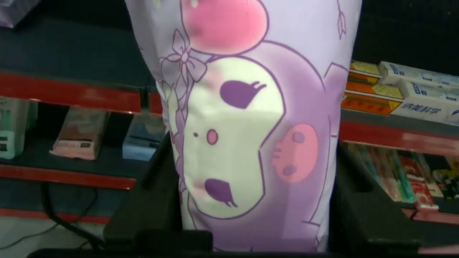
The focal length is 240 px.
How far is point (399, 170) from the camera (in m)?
0.83
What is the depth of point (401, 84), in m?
0.39
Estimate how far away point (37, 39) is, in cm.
38.6
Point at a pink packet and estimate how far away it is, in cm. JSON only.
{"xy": [77, 144], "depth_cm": 70.3}
